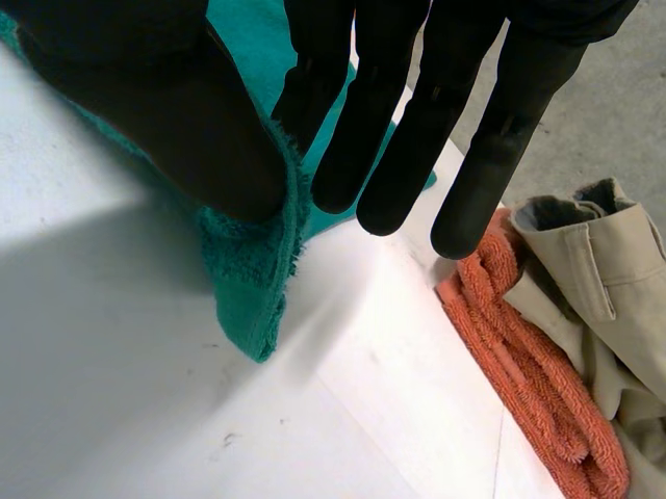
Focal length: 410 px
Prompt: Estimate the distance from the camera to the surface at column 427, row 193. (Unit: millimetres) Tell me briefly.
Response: It's 413 mm away.

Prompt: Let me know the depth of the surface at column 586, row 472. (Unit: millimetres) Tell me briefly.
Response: 266 mm from the camera.

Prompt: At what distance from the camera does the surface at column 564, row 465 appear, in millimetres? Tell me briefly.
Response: It's about 271 mm away.

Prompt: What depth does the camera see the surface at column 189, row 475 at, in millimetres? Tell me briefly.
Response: About 127 mm from the camera.

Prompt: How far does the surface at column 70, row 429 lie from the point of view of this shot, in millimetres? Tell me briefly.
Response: It's about 113 mm away.

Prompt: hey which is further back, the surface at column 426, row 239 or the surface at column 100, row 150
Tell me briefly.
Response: The surface at column 426, row 239 is further away.

